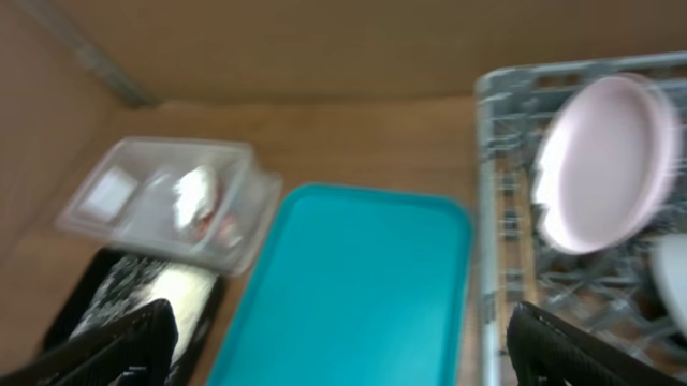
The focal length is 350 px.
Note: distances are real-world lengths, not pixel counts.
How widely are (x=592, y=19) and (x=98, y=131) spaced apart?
1084mm

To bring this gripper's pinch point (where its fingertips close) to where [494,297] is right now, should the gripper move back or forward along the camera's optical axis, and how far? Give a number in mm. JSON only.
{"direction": "forward", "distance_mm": 244}

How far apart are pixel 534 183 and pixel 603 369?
47.4 centimetres

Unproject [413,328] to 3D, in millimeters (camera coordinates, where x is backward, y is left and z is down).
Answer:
(-434, -92, 172)

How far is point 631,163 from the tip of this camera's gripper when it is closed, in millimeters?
349

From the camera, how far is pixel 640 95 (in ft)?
0.99

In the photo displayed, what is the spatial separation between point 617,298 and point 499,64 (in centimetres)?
36.7

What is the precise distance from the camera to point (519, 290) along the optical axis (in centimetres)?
41.2

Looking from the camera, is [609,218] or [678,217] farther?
[678,217]

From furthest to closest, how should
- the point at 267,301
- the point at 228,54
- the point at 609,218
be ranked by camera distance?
the point at 228,54
the point at 267,301
the point at 609,218

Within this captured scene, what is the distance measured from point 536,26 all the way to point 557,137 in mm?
180

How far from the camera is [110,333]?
72mm

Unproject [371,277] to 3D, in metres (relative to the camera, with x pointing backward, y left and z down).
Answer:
(-0.486, -0.044, 0.120)

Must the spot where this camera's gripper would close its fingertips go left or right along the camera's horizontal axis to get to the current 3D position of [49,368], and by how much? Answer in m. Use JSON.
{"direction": "left", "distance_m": 0.049}

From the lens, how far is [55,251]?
0.71 meters

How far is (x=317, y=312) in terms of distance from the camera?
18.95 inches

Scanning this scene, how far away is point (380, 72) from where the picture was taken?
2.049ft

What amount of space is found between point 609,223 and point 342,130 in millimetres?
444

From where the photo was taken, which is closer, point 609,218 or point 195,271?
point 609,218

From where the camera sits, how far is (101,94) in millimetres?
925

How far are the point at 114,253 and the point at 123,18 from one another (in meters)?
0.46

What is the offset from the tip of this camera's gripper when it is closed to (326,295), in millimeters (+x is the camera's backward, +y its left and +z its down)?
(-396, 19, 112)

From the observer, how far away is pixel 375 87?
659 millimetres

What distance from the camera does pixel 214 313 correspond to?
20.42 inches

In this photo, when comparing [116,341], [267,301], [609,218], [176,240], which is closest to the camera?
[116,341]

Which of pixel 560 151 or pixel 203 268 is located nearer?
pixel 560 151

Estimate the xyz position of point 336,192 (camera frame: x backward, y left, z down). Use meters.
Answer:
(-0.574, 0.006, 0.002)
